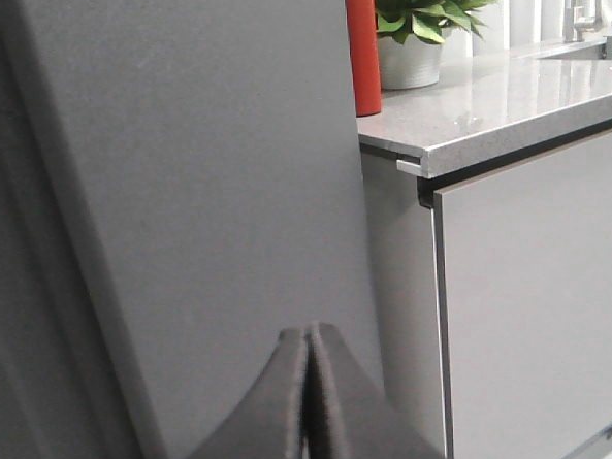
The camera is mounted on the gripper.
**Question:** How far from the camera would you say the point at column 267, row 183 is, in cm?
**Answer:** ~60.9 cm

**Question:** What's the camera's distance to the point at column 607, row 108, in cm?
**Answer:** ~92.5 cm

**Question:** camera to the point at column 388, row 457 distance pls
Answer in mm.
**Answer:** ~67 mm

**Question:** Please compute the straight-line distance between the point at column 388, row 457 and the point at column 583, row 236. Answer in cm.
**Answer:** ~111.0 cm

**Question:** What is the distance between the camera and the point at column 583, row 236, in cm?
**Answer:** ~103.3 cm

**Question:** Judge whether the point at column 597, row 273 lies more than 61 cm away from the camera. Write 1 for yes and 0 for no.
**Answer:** 1

